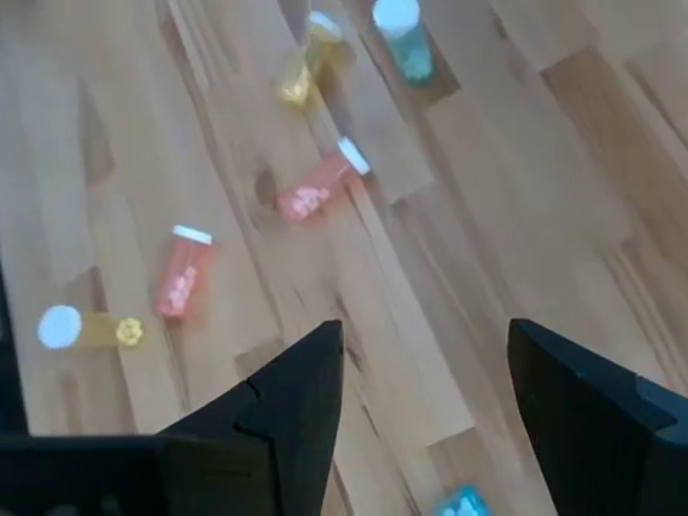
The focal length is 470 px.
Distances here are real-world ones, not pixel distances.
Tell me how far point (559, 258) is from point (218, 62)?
0.299 metres

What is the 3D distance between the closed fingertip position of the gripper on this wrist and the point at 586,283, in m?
0.180

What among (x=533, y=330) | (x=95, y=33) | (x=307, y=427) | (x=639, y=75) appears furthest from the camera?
(x=95, y=33)

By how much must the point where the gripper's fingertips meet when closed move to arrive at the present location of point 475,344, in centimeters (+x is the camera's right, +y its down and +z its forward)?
(5.5, 3.2, 15.6)

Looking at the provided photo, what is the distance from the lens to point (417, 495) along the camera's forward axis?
10.24 inches

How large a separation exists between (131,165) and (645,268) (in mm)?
378

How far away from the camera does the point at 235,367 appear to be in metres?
0.319

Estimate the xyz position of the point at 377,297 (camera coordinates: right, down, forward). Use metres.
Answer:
(0.022, 0.025, 0.291)

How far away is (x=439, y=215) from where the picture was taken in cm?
28.6

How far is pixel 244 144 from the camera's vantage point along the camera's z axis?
354 mm

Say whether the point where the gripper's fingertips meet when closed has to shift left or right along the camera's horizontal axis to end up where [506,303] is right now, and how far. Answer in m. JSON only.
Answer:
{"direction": "right", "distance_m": 0.073}

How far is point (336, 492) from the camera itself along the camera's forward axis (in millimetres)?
278

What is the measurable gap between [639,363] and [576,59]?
18.4 centimetres

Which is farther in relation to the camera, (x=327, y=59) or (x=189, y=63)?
(x=189, y=63)

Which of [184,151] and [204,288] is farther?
[184,151]

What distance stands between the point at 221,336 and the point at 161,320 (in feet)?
0.175

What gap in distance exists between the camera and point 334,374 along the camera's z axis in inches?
3.65

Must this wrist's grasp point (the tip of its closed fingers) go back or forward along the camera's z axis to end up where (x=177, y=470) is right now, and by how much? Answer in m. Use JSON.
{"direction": "back", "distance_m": 0.068}

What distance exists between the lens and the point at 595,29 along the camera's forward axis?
10.68 inches

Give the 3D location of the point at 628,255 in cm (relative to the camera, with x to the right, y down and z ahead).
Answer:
(15.7, -0.1, 24.1)

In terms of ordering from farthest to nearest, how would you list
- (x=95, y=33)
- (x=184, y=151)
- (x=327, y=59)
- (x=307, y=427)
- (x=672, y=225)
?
(x=95, y=33) → (x=184, y=151) → (x=327, y=59) → (x=672, y=225) → (x=307, y=427)

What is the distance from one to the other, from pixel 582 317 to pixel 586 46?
16.7cm

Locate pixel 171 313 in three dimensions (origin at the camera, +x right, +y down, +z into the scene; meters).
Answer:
(-0.119, 0.038, 0.335)

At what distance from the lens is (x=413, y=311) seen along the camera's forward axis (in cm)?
28.1

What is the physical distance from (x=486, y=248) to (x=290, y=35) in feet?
0.738

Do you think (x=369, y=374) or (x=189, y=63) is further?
(x=189, y=63)

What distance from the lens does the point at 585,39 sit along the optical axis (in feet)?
0.893
